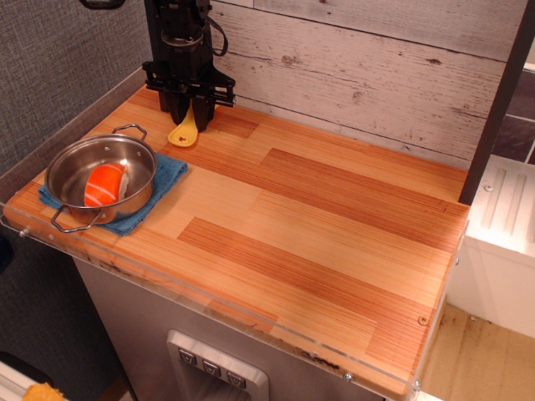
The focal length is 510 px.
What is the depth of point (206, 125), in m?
0.558
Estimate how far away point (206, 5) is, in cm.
48.7
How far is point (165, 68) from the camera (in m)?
0.534
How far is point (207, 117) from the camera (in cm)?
54.8
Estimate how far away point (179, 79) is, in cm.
52.1
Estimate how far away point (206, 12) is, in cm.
49.0
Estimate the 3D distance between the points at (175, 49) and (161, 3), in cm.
4.2
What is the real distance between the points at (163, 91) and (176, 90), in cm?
1.4
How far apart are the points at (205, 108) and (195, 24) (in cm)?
8.7
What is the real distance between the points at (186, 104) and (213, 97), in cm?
5.6
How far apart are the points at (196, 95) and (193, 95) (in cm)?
1.1
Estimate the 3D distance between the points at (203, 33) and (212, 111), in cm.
9.1
